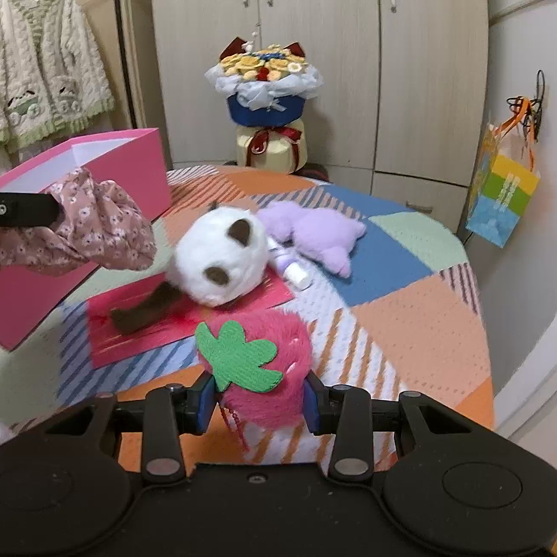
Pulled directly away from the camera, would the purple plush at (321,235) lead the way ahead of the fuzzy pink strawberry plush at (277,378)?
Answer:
yes
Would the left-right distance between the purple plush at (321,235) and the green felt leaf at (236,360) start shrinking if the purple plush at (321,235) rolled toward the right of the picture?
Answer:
no
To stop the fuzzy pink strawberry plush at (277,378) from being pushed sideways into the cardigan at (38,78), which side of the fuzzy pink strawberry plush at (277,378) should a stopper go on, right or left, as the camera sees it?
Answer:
left
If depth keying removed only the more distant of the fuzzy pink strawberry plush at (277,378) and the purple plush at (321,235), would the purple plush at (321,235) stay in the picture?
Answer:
no
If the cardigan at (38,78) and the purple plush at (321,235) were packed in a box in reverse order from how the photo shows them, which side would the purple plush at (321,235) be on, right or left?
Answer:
left
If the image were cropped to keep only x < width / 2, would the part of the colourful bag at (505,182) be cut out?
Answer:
yes
